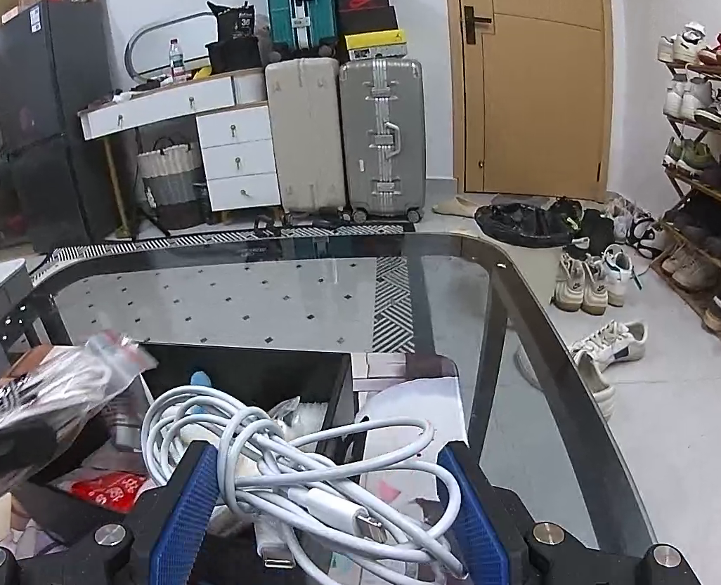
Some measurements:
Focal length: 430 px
**Question:** Estimate the distance that separates the black box located at (280, 363) and point (415, 76). [cm] Round it. Spell it out.
**Answer:** one hundred sixty-nine centimetres

**Question:** Point (145, 3) vs the black box located at (280, 363): how much deeper into the scene is the first in cm? Round it. Spell it out.
**Answer:** one hundred fifty-four centimetres

**Question:** Would you say point (540, 514) or point (375, 178) is farther from the camera?
**Answer:** point (375, 178)

**Question:** Depth reading at point (415, 76) in cm? Round it. Spell it out.
**Answer:** one hundred sixty-one centimetres

